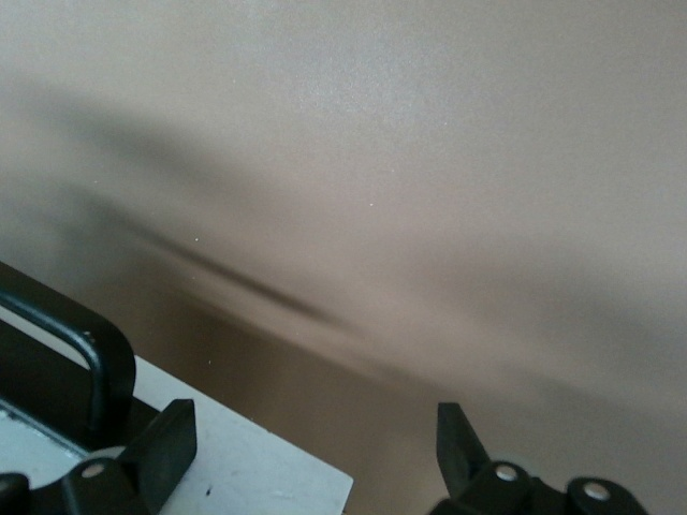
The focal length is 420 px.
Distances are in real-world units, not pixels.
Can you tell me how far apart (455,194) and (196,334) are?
0.685 feet

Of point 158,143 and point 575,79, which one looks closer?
point 575,79

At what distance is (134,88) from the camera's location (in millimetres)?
285

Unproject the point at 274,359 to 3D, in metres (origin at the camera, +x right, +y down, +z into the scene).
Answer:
(-0.051, 0.071, 0.292)

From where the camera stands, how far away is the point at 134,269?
0.314 meters

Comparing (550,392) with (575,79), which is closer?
(575,79)

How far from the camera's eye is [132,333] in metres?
0.327

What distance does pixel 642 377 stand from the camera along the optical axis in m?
0.227

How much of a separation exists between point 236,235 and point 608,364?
0.239 metres

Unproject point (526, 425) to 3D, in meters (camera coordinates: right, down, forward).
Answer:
(0.109, 0.101, 0.250)

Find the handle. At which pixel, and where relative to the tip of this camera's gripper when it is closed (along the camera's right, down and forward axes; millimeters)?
[88, 328], offset (-76, -36, -25)

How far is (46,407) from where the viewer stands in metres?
0.148

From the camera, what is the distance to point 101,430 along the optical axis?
14.5 centimetres

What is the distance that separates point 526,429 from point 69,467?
234 mm

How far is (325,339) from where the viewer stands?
0.912 ft

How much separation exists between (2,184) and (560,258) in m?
0.419

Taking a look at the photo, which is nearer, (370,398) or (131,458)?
(131,458)

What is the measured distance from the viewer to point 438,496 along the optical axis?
27.5cm
